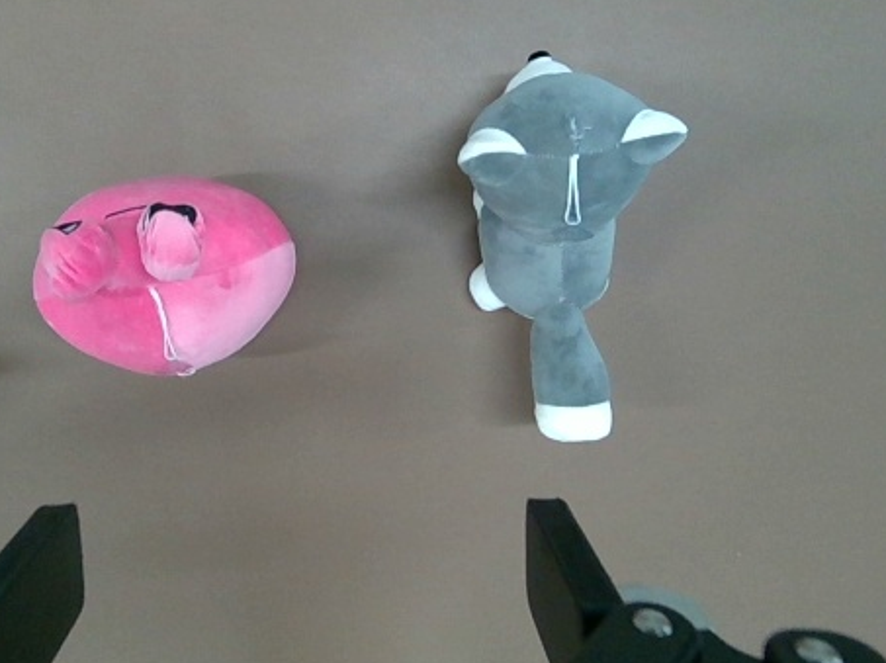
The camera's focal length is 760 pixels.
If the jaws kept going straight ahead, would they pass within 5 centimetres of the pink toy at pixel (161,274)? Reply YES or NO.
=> NO
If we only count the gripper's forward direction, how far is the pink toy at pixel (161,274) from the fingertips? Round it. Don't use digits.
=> Thirty centimetres
